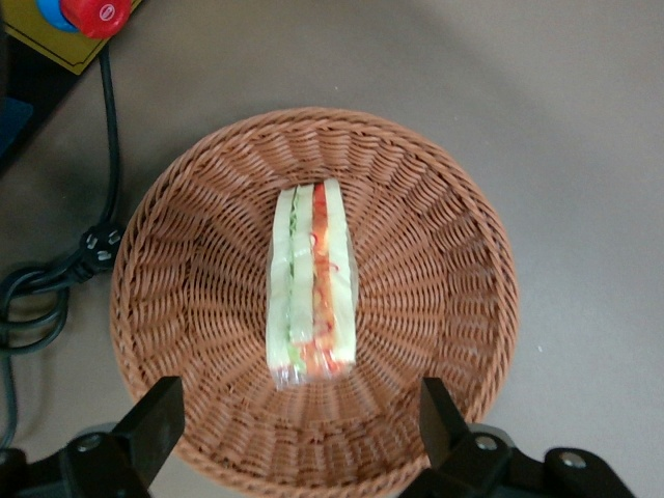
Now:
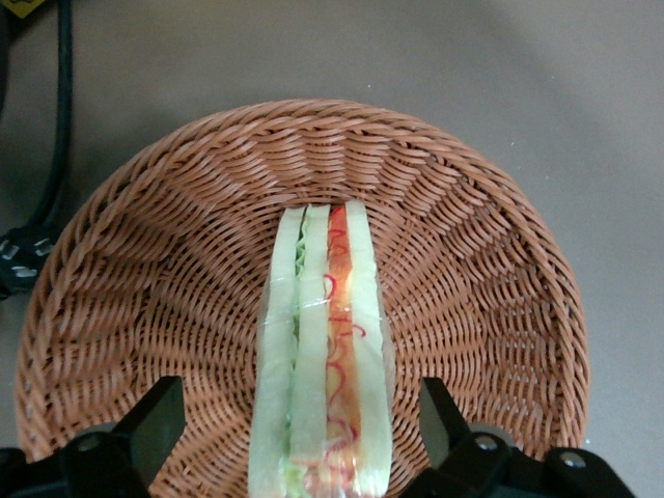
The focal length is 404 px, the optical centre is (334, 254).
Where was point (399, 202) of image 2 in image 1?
[368, 176]
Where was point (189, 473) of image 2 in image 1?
[233, 391]
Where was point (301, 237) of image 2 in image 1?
[293, 209]
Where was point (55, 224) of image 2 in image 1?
[117, 221]
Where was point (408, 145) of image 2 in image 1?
[363, 134]
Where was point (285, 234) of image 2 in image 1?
[282, 209]
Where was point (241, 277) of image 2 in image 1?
[254, 245]
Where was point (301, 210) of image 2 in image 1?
[292, 190]
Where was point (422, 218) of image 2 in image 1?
[387, 186]
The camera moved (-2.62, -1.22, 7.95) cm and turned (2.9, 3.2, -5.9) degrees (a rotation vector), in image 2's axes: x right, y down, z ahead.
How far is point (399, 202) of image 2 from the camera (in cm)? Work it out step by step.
Match in image 1: (368, 176)
Lens distortion: small
Corrected for the turn = (368, 176) rotated by (-2.9, -3.2, 5.9) degrees = (352, 200)
Shift in x = 352 - 399 = -47 px
Pixels from centre = 352 - 334 = 18 px
Depth = (focal length × move right - pixels from centre × move ahead) / shift = (404 × (-2.62) - 18 × 7.95) / (-47) = (-1058.48 - 143.1) / (-47) = -1201.58 / (-47) = 25.6 cm
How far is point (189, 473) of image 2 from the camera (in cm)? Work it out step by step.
Match in image 1: (233, 391)
Lens distortion: small
Corrected for the turn = (233, 391) rotated by (-2.9, -3.2, 5.9) degrees = (191, 404)
Shift in y = 404 - 473 = -69 px
Pixels from centre = 404 - 254 = 150 px
Depth = (focal length × move down - pixels from centre × move ahead) / shift = (404 × (-1.22) - 150 × 7.95) / (-69) = (-492.88 - 1192.5) / (-69) = -1685.38 / (-69) = 24.4 cm
